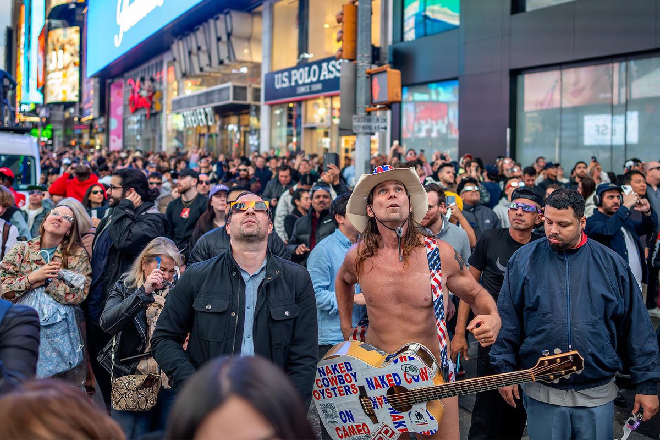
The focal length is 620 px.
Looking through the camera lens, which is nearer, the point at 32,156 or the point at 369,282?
the point at 369,282

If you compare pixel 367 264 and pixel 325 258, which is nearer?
pixel 367 264

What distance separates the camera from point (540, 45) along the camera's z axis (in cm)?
1505

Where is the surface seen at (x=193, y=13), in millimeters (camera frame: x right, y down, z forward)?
(-6510, -9837, 29672)

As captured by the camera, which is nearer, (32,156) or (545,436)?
(545,436)

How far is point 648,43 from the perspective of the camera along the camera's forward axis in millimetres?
12719

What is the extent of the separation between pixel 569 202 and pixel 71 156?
36.1 m

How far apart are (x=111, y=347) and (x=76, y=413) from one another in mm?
3294

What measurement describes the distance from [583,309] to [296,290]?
171 cm

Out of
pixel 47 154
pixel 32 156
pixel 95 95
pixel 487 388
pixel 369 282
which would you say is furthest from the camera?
pixel 95 95

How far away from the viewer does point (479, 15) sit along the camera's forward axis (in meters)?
16.5

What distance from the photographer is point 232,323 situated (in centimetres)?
355

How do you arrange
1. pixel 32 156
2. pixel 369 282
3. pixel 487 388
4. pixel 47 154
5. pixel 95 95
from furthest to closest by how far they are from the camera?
pixel 95 95
pixel 47 154
pixel 32 156
pixel 369 282
pixel 487 388

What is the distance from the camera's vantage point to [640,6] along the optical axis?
12.7 metres

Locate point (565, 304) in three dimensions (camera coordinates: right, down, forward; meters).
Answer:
(1.42, 0.51, 3.77)

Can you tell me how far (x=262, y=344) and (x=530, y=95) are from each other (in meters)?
13.9

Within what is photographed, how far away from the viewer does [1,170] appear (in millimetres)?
10188

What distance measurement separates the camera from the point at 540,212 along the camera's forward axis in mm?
5230

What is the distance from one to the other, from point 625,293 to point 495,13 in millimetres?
13776

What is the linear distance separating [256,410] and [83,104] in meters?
84.4

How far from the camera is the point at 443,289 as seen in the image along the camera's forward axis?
4.07 metres

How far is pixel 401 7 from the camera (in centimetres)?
1972

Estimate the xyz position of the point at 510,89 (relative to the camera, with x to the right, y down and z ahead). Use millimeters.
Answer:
(4608, -3342, 15938)
